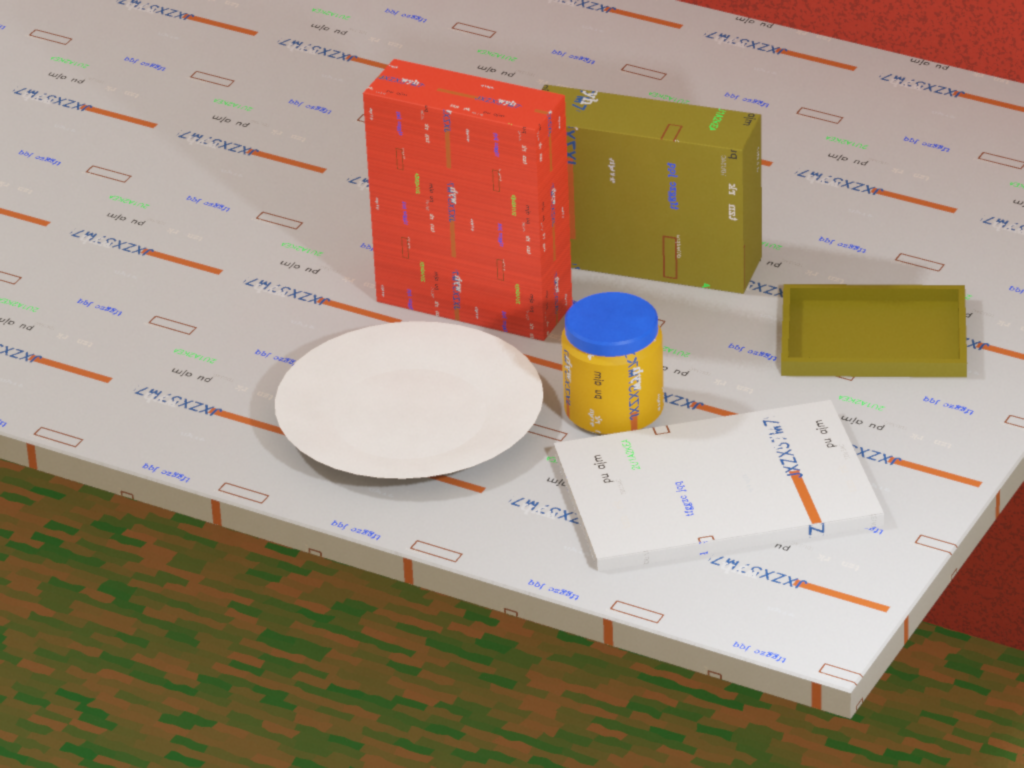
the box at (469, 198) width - 0.2m
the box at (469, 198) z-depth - 3.8m
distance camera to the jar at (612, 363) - 3.7m
